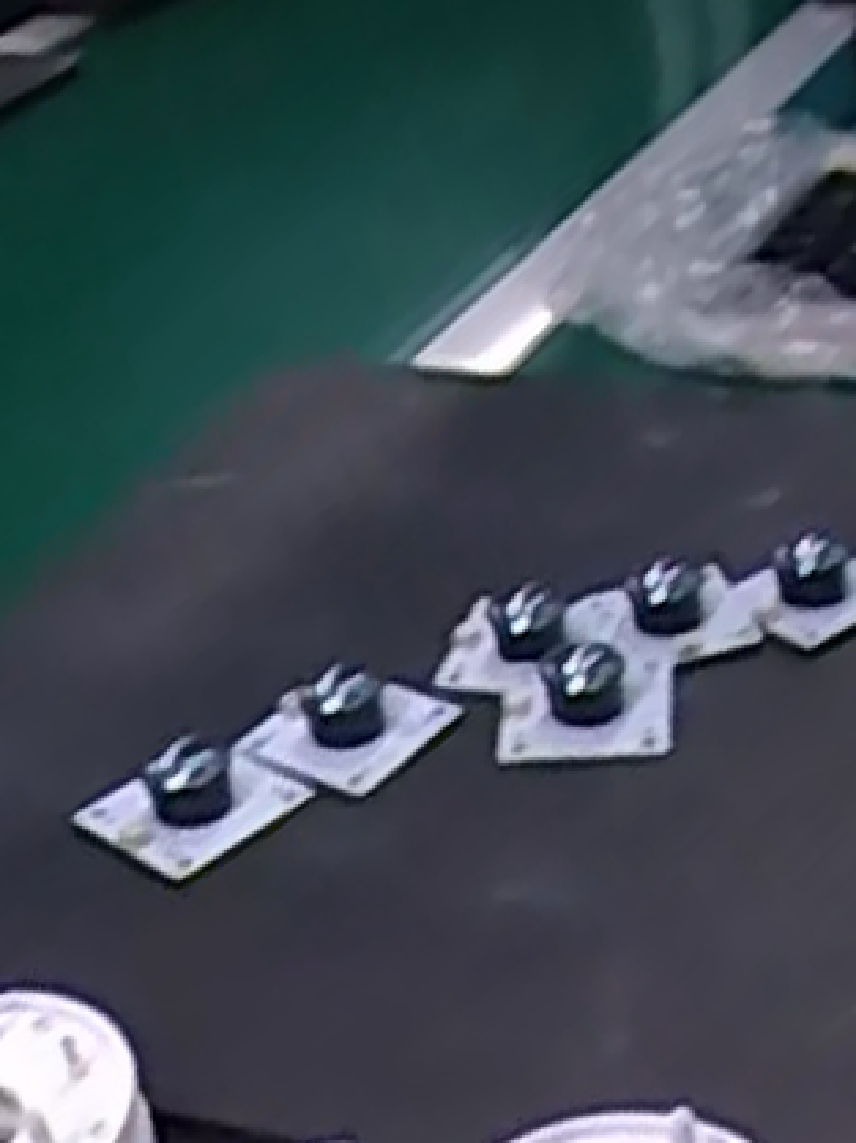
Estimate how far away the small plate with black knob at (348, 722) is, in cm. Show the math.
Edges: (235, 748), (462, 708)
Physical size ~ 6.1 cm
Apparent size = sqrt((462 - 235)**2 + (748 - 708)**2) = 230 px
Focal length ~ 2140 px
Distance from the camera = focal length * physical size / apparent size = 2140 * 6.1 / 230 = 56.8 cm
